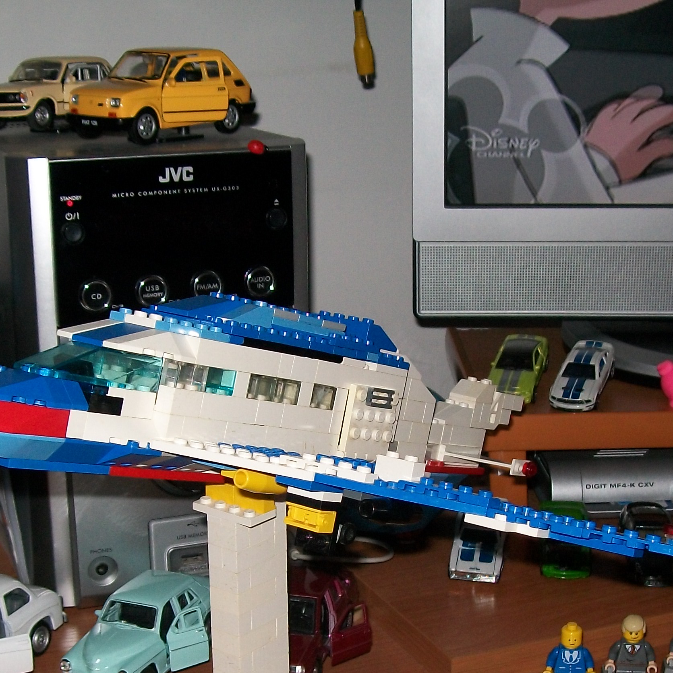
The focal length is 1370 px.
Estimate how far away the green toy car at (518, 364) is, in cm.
90.5
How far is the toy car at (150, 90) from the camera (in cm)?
81.4
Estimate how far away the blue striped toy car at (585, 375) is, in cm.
87.2
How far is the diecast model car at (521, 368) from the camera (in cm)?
90.5
